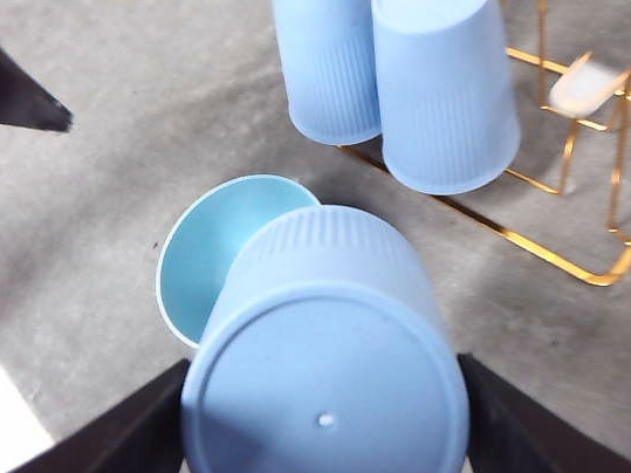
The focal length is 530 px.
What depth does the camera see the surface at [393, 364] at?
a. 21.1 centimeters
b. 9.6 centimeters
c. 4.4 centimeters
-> b
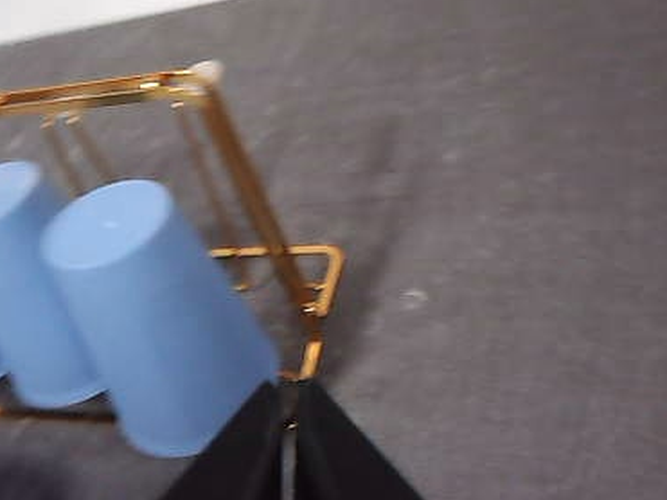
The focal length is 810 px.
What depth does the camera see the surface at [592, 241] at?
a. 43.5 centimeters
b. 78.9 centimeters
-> a
